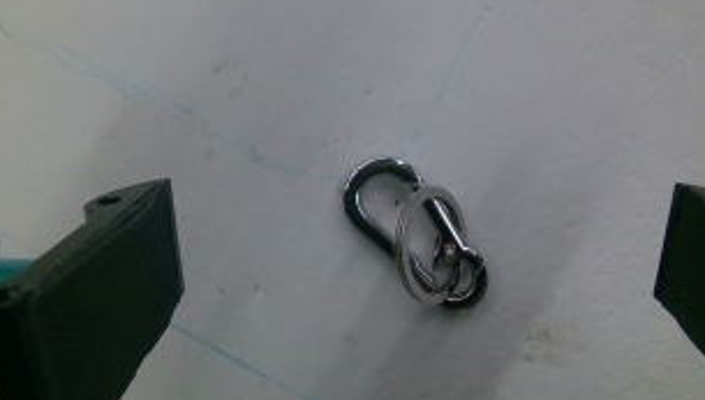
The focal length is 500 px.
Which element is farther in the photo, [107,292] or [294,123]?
[294,123]

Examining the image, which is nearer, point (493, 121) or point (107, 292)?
point (107, 292)

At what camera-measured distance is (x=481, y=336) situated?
0.466 ft

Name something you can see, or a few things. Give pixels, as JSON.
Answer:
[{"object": "key ring", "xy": [414, 234]}]

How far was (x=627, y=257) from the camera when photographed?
0.465 ft

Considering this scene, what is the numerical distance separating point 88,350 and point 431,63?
115 millimetres

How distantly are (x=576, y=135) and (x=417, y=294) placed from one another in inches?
2.59

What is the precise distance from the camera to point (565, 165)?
0.472ft

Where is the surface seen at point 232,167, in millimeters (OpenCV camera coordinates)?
(-35, -10, 147)

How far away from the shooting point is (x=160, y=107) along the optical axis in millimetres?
149

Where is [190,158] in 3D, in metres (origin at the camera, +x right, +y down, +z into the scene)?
(-0.047, -0.012, 0.147)

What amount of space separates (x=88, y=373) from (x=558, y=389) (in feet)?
0.396

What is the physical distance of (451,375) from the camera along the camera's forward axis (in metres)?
0.142

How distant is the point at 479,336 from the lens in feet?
0.466

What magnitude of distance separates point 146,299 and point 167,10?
10.2 cm

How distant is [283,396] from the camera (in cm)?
14.3

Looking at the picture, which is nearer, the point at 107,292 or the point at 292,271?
the point at 107,292

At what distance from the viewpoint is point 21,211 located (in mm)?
148
